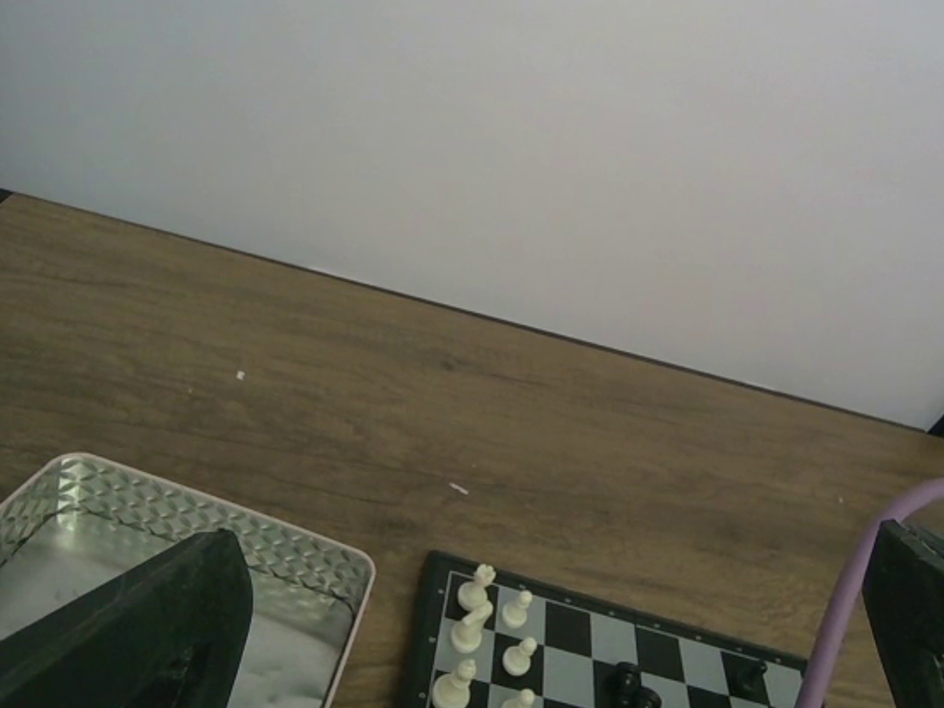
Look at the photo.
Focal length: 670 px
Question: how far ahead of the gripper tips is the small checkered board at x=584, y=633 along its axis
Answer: 22.5 cm along the approach axis.

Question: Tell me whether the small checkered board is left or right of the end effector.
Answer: Hmm, right.

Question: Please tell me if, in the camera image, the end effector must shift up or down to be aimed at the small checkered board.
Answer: Move the hand down.

